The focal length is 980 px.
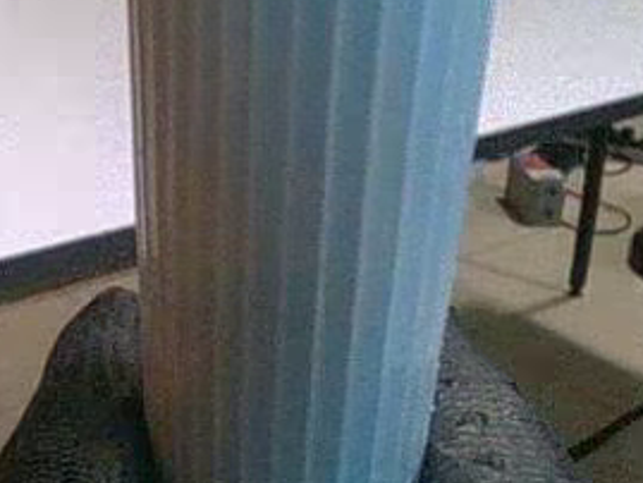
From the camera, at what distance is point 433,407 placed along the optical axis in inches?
2.86

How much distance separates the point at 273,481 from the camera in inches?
2.48

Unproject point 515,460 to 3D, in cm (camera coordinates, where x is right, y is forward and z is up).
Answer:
(1.3, 6.8, -1.5)

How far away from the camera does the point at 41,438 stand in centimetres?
6.8

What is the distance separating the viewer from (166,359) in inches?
2.53

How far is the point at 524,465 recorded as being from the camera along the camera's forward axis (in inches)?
2.66

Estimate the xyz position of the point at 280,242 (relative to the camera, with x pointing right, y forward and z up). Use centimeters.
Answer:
(-0.2, 5.7, 0.0)

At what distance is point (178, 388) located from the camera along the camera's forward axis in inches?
2.54

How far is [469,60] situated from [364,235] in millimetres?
11

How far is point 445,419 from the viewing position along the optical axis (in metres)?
0.072

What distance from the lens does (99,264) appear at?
48.0 centimetres

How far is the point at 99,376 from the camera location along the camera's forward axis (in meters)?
0.074

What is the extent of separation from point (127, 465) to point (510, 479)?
0.086ft

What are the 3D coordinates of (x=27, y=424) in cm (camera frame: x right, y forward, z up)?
(-2.3, 7.3, -1.4)
